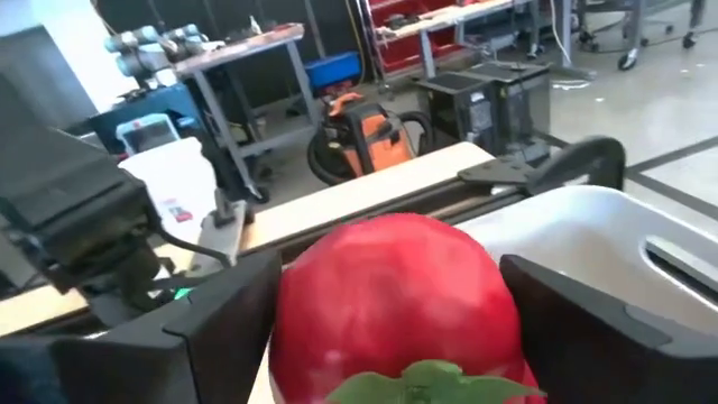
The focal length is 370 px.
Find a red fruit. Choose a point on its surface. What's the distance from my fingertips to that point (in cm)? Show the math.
Where the fingertips would meet: at (397, 266), depth ~ 10.9 cm
Red fruit: at (399, 303), depth ~ 7.9 cm
Ahead = object depth - fingertip depth = 7.9 - 10.9 = -3.0 cm
Right of the fingertips ~ -0.2 cm
Down from the fingertips ~ 0.3 cm
Total distance = sqrt(ahead**2 + right**2 + down**2) = sqrt((-3.0)**2 + (-0.2)**2 + 0.3**2) = 3.0 cm
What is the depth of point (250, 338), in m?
0.083
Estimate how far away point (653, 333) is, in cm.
6.3
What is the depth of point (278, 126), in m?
2.528
